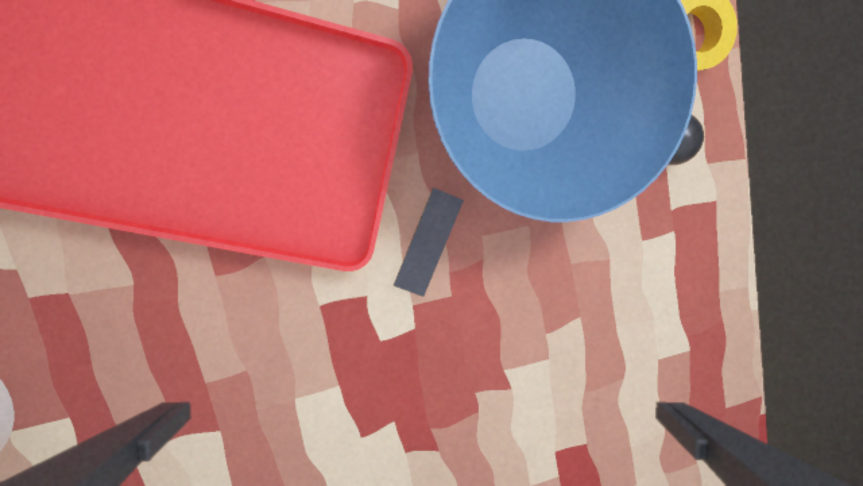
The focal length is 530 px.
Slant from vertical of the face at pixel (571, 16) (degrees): 38
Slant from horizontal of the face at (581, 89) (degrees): 47
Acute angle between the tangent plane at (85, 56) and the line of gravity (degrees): 90
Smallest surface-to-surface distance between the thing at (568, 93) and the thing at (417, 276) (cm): 3.5
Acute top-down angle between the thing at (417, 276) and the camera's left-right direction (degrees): 67
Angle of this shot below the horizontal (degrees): 76
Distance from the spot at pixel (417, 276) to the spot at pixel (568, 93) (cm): 17.3
